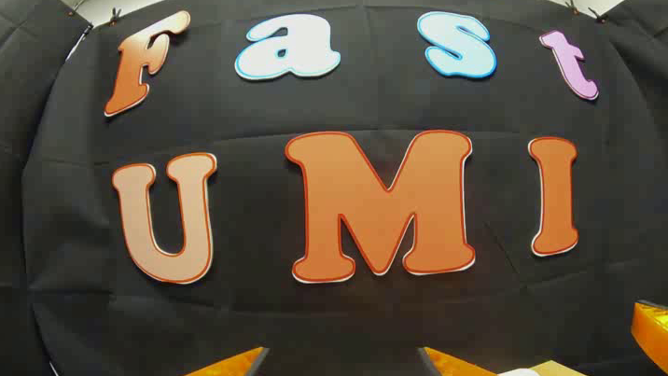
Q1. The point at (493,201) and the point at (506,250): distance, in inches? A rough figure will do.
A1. 5 in

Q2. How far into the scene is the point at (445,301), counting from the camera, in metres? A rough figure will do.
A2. 0.56 m

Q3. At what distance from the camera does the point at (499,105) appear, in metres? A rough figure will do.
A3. 0.55 m

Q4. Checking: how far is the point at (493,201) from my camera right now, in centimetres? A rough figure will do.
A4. 53 cm

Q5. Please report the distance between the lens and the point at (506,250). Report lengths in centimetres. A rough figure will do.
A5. 52 cm

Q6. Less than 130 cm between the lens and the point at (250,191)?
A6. yep

